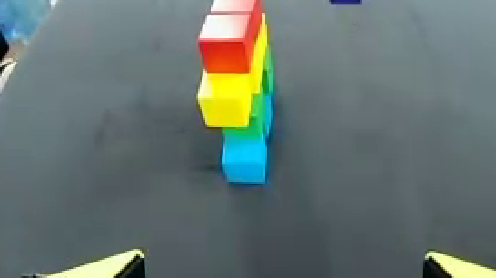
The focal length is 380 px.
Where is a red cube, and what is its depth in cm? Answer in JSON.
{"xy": [226, 39], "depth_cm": 23.8}
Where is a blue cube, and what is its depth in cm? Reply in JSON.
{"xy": [248, 155], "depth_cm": 28.5}
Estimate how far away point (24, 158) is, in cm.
32.9
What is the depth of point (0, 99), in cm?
38.6
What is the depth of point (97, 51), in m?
0.423
